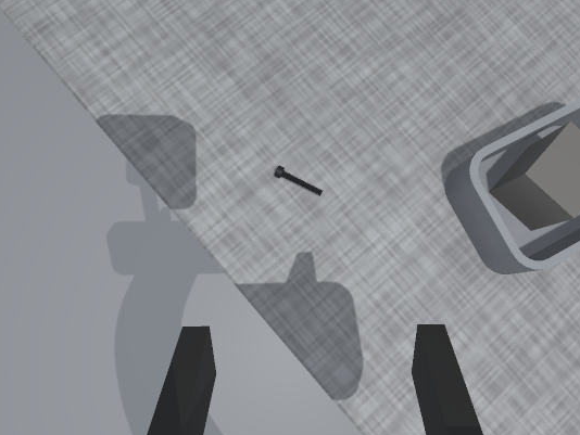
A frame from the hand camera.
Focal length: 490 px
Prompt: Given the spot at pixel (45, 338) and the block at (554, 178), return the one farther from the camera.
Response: spot at pixel (45, 338)

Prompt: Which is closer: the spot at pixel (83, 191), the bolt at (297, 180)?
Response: bolt at (297, 180)

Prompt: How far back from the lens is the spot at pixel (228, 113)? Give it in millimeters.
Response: 328

